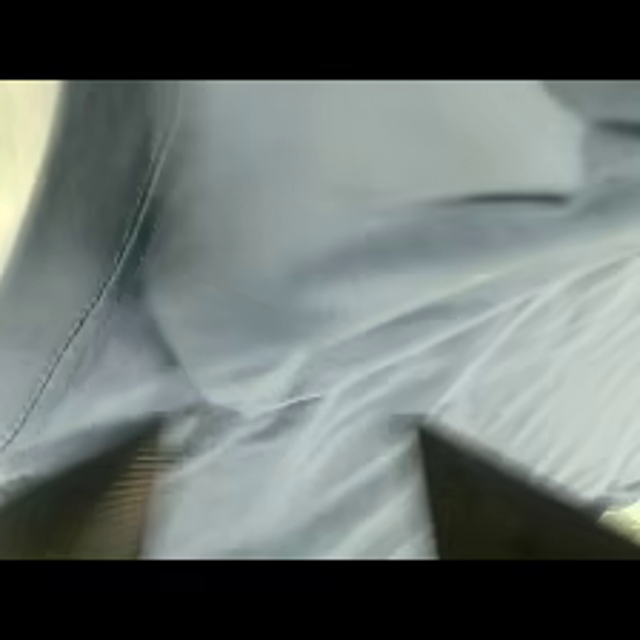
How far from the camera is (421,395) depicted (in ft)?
0.88

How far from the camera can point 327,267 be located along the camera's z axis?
0.20 metres

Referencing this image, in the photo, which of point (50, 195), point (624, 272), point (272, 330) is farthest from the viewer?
point (624, 272)

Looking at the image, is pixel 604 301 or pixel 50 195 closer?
pixel 50 195

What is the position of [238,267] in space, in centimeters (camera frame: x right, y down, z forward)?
(-1.6, -1.8, 18.9)

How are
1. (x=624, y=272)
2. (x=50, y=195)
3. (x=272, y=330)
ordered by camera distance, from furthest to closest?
(x=624, y=272) → (x=272, y=330) → (x=50, y=195)

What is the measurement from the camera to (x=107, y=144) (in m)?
0.15

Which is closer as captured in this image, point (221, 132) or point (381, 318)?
point (221, 132)

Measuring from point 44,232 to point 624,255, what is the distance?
0.22m

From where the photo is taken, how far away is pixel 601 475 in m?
0.40

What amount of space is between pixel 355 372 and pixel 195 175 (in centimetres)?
10.1

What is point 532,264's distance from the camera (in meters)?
0.25

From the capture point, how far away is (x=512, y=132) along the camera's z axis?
0.20 meters

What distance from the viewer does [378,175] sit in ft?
0.63

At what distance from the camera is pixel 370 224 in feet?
0.66

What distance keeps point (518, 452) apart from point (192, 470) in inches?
6.96

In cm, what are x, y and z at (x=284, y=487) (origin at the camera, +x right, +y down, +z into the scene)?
(-0.5, 5.9, 26.1)

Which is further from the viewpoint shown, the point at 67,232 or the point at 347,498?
the point at 347,498

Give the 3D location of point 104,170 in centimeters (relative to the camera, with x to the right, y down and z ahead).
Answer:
(-4.4, -3.7, 15.7)

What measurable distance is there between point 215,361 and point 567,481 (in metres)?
0.26

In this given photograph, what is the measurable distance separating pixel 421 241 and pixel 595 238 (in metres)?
0.08

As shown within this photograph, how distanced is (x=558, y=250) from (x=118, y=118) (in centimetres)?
16.8

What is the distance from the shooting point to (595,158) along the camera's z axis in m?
0.23
